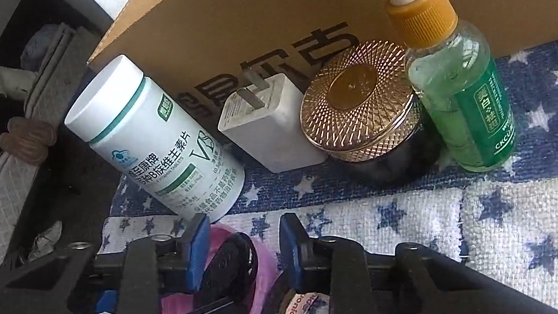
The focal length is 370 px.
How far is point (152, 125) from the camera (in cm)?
19.0
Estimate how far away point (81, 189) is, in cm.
177.1
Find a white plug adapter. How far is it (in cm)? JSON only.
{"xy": [261, 118], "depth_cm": 17.9}
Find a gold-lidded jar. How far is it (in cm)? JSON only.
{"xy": [363, 113], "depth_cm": 14.0}
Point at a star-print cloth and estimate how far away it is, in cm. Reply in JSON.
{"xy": [557, 223], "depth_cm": 9.4}
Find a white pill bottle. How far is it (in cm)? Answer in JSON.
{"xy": [125, 115], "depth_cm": 18.2}
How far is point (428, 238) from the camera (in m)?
0.13
